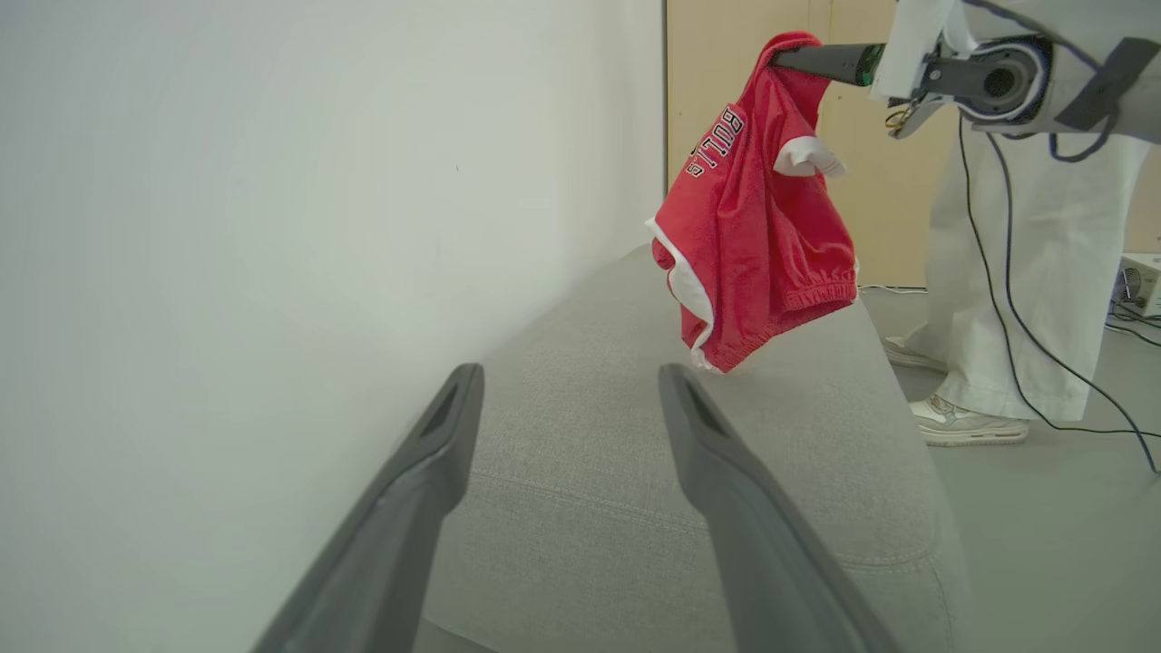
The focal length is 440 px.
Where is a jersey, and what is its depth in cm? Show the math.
Location: (753, 245)
Edge pixels: (654, 218), (827, 191)
Size in pixels = sqrt((827 - 654)^2 + (218 - 191)^2) = 175 px
True size ≈ 13.5 cm
Distance from the camera = focal length * true size / size in pixels = 440 * 13.5 / 175 = 33.9 cm
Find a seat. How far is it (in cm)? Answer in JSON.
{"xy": [816, 427], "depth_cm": 39.1}
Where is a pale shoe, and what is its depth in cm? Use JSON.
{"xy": [965, 422], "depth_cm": 85.8}
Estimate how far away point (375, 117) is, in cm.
52.2
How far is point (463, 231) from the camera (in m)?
0.703
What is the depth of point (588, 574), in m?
0.363
